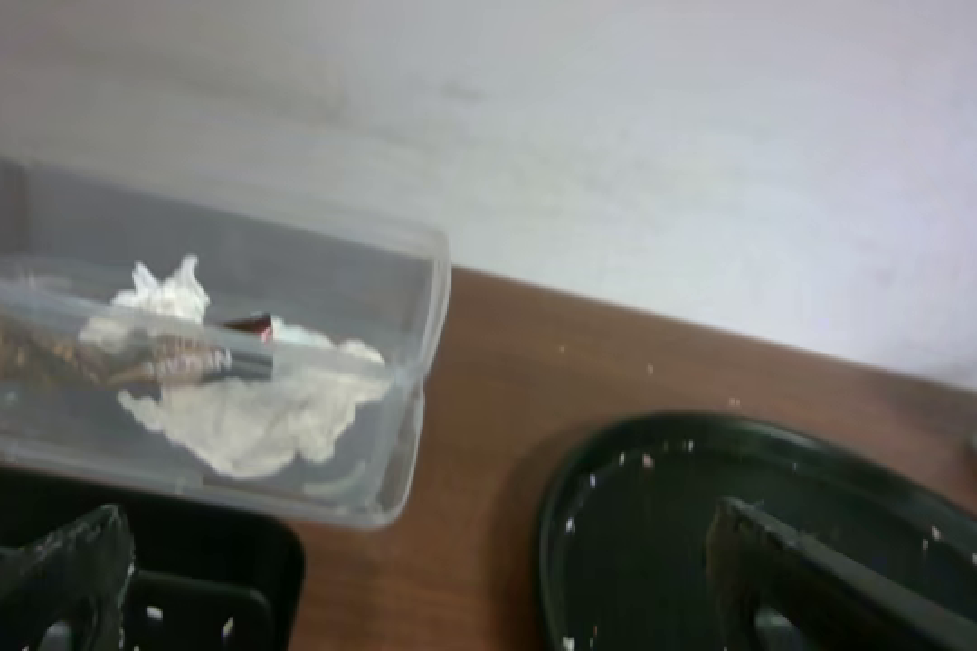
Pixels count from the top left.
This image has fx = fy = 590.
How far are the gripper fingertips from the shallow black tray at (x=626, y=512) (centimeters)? 29.5 cm.
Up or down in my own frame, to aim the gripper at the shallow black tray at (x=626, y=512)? Down.
